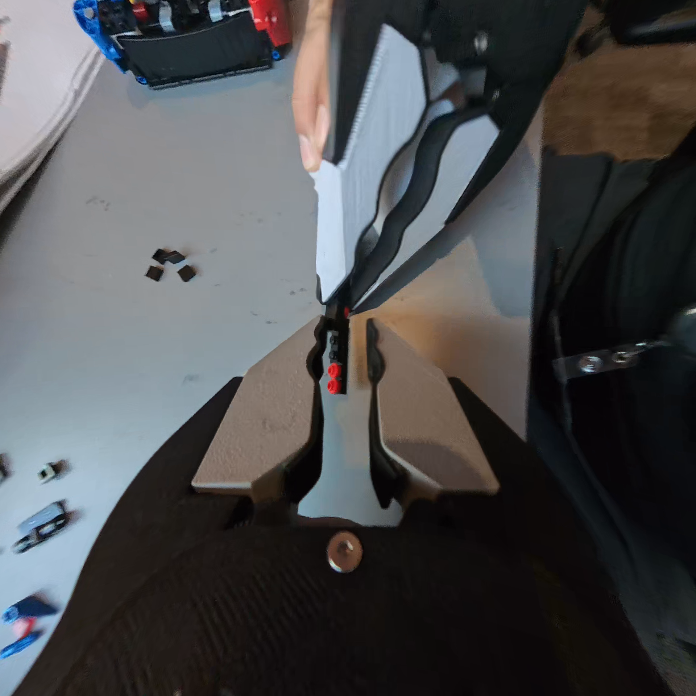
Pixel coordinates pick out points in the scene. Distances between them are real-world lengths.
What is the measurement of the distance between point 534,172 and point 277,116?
165 millimetres

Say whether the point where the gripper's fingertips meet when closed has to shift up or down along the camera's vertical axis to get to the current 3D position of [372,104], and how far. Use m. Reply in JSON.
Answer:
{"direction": "up", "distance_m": 0.068}

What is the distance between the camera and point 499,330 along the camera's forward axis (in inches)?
6.23

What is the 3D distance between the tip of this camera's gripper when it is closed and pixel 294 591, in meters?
0.120

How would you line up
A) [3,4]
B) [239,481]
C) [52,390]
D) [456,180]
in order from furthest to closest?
[3,4], [52,390], [456,180], [239,481]

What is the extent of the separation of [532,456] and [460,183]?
117 millimetres

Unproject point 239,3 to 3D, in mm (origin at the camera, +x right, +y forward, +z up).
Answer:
(-62, 166, 196)

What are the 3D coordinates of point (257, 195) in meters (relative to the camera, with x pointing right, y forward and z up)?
(-0.057, 0.185, 0.096)

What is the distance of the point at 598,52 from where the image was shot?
3.026 feet

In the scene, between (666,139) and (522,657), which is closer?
(522,657)

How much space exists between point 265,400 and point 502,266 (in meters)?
0.148

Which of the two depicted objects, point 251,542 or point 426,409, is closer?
point 251,542

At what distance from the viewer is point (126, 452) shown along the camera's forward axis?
165 mm

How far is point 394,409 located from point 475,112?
0.122 m

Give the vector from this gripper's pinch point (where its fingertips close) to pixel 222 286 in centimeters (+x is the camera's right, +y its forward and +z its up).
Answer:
(-7.6, 2.5, 2.3)

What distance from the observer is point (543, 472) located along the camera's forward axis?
0.218 ft

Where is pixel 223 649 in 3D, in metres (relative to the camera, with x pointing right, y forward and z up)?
(-0.017, 0.040, -0.041)

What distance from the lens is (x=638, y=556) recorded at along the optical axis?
0.648 feet

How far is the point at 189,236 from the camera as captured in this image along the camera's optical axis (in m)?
0.185

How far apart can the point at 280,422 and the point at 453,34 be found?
0.135 m

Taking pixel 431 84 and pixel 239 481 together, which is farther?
pixel 431 84

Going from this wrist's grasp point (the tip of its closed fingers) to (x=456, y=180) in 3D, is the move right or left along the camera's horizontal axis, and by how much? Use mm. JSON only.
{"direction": "right", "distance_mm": 48}

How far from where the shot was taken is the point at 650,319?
0.498 ft

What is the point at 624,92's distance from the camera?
2.937 feet

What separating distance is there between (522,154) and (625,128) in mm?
1153

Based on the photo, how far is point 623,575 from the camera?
0.690ft

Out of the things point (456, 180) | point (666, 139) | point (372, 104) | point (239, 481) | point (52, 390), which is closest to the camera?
point (239, 481)
